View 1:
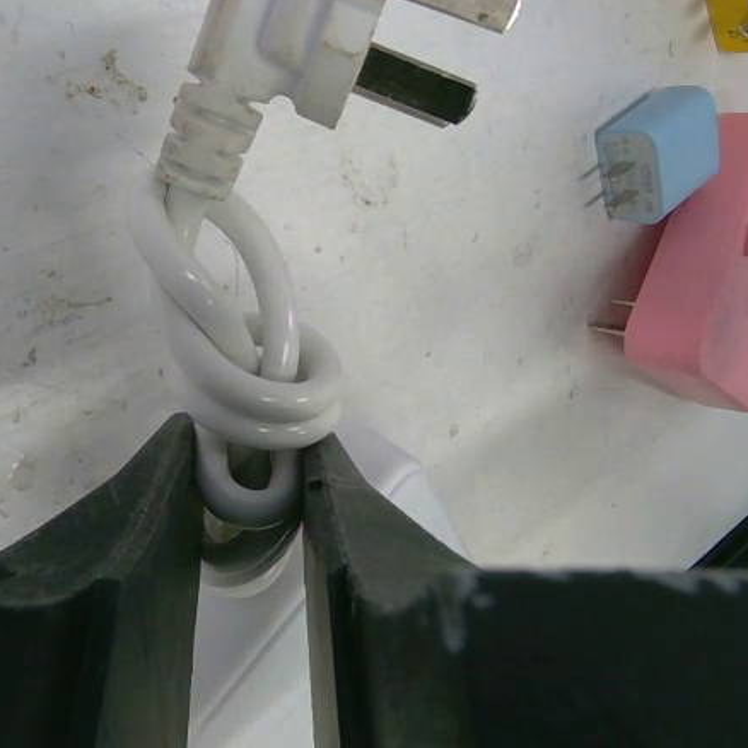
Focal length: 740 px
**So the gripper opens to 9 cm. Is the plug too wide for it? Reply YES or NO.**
NO.

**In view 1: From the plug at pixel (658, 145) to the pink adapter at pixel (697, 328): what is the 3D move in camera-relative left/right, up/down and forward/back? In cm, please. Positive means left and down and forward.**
-2.0, +7.1, +0.9

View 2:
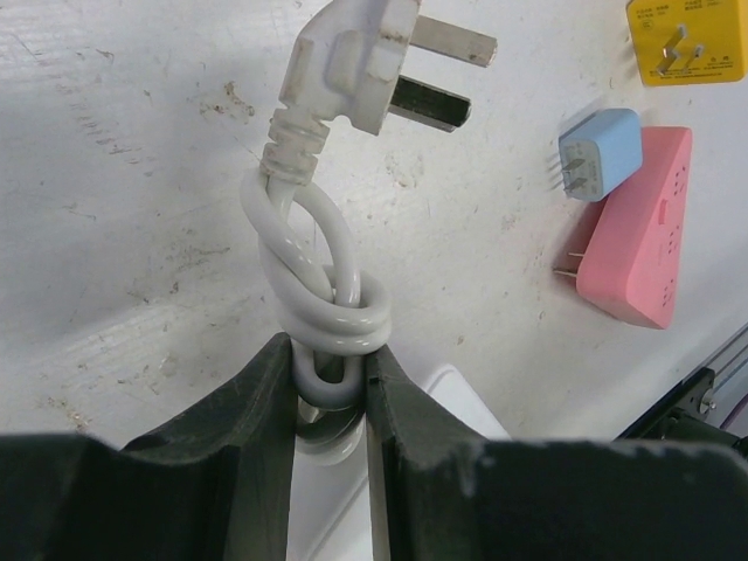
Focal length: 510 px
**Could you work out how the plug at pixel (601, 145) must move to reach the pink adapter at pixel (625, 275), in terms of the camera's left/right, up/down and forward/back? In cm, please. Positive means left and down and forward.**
-1.9, +7.4, +1.0

